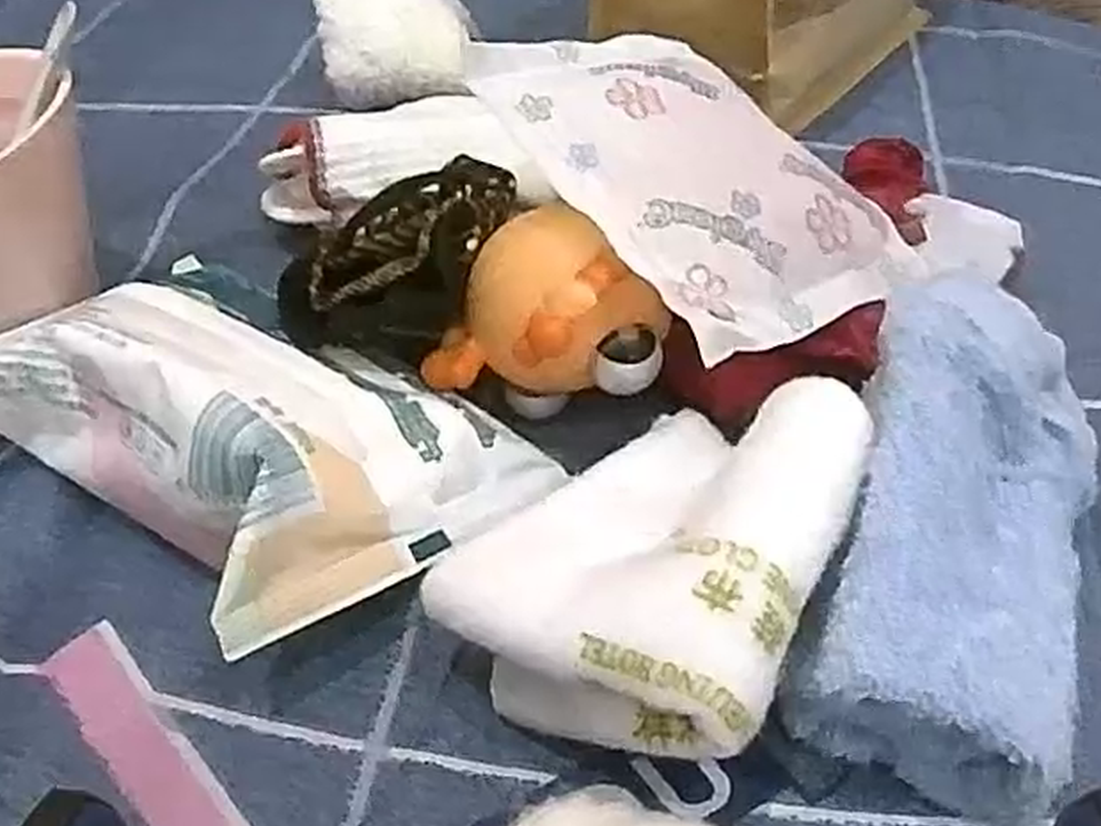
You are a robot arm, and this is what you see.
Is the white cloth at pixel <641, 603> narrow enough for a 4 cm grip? no
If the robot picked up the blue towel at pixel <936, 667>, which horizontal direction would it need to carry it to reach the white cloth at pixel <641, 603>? left
